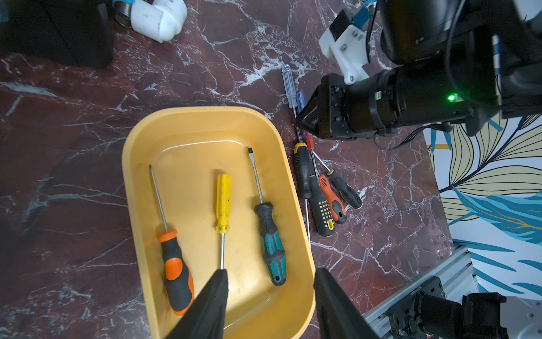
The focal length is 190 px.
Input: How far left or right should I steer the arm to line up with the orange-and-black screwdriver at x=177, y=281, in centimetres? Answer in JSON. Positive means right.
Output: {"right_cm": -9.3}
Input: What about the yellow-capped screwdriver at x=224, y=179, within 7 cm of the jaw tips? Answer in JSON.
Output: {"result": false}
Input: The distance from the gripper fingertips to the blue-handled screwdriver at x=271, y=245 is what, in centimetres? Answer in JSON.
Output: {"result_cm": 15.5}
